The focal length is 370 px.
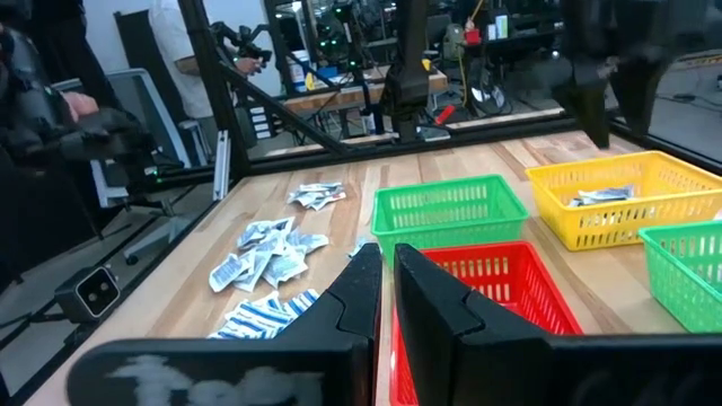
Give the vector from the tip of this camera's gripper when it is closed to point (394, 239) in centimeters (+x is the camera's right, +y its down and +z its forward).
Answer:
(2.4, 1.7, 25.1)

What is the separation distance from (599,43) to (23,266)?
3093mm

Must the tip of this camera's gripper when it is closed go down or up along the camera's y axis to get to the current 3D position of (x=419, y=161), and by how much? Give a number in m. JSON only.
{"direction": "up", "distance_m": 0.098}

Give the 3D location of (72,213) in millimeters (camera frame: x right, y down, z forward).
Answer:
(-1972, 70, 2492)

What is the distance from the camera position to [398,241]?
36.0 cm

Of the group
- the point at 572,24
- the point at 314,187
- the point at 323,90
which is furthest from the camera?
the point at 323,90

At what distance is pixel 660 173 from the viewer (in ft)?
1.346

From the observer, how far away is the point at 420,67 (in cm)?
65.6

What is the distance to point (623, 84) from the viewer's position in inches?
14.11

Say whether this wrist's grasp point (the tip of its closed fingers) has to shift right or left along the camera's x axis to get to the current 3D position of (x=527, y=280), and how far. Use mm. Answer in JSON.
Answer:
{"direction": "right", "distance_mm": 126}

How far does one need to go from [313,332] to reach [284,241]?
0.430 metres

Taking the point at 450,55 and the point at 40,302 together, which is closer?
the point at 40,302

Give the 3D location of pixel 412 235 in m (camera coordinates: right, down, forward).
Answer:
(0.052, 0.031, 0.356)

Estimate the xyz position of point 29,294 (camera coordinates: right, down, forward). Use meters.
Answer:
(-1.911, 0.531, 2.102)

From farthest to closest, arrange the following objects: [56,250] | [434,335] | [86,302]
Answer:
[56,250]
[86,302]
[434,335]

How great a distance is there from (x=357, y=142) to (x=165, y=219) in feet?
8.097

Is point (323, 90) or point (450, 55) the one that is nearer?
point (323, 90)

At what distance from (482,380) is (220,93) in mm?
757

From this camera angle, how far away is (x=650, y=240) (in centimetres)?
27.7

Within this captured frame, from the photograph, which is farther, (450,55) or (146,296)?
(450,55)

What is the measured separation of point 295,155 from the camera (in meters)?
0.818

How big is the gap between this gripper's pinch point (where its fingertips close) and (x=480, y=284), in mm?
234

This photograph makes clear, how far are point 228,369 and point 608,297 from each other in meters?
0.361

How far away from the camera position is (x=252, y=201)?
654 millimetres

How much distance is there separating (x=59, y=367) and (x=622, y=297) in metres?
0.514

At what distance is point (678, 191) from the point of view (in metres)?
0.384

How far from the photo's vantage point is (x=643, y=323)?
0.279 m
